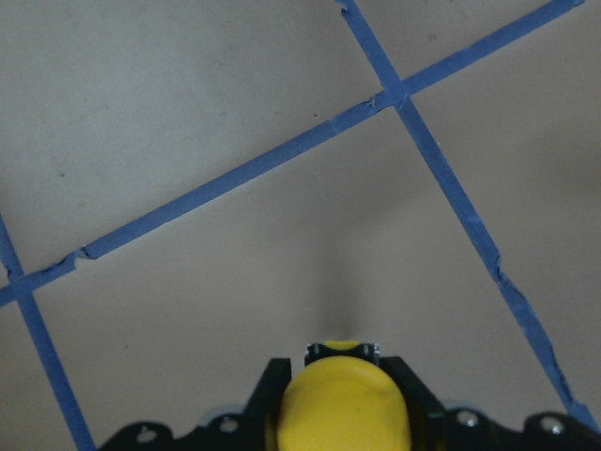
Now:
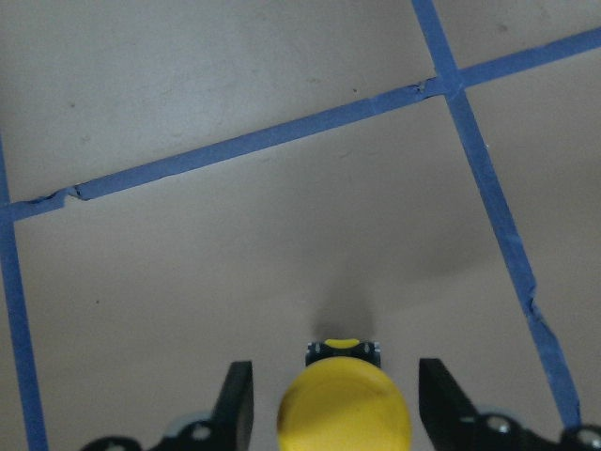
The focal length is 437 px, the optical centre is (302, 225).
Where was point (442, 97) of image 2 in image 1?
[392, 107]
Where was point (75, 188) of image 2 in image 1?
[83, 250]
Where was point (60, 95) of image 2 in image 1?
[48, 167]
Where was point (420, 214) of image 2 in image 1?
[392, 214]
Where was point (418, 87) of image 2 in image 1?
[370, 103]
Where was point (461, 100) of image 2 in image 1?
[409, 107]
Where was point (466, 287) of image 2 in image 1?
[443, 268]
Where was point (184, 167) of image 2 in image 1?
[178, 212]
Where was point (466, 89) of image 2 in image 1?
[411, 97]
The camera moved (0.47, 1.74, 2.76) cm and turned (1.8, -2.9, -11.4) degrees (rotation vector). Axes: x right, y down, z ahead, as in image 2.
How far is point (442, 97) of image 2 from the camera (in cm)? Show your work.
Match in image 1: (392, 107)
Lens distortion: small
Corrected for the turn = (392, 107) rotated by (-1.8, 2.9, 11.4) degrees = (435, 142)
Disparity in y = 142 − 97 = 45 px
Pixels from centre = 142 − 225 = -83 px
Depth = (focal length × move down − pixels from centre × move ahead) ÷ disparity = (437 × 1.74 − (-83) × 2.76) ÷ 45 = (760.38 − (-229.08)) ÷ 45 = 989.46 ÷ 45 = 22.0 cm
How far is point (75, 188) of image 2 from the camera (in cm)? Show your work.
Match in image 1: (83, 250)
Lens distortion: small
Corrected for the turn = (83, 250) rotated by (-1.8, 2.9, 11.4) degrees = (108, 222)
Disparity in y = 222 − 188 = 34 px
Pixels from centre = 222 − 225 = -3 px
Depth = (focal length × move down − pixels from centre × move ahead) ÷ disparity = (437 × 1.74 − (-3) × 2.76) ÷ 34 = (760.38 − (-8.28)) ÷ 34 = 768.66 ÷ 34 = 22.6 cm
